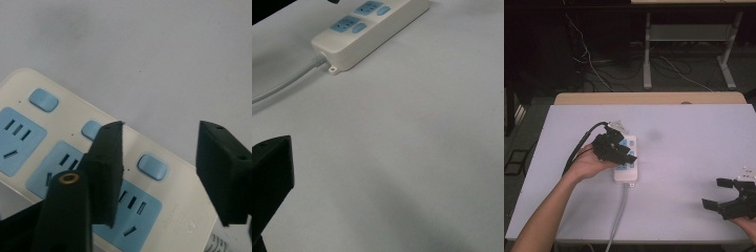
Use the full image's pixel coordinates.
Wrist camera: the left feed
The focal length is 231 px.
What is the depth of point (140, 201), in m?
0.14
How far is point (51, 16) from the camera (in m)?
0.22
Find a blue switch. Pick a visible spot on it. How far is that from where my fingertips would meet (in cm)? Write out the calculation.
Where the fingertips would meet: pixel (159, 140), depth: about 11.4 cm
Blue switch: pixel (152, 166), depth: about 14.7 cm
Forward = object depth - fingertip depth = 14.7 - 11.4 = 3.3 cm
Right of the fingertips: about -0.2 cm
Down from the fingertips: about 1.9 cm
Distance = sqrt(forward^2 + right^2 + down^2) = sqrt(3.3^2 + (-0.2)^2 + 1.9^2) = 3.8 cm
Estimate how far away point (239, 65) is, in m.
0.22
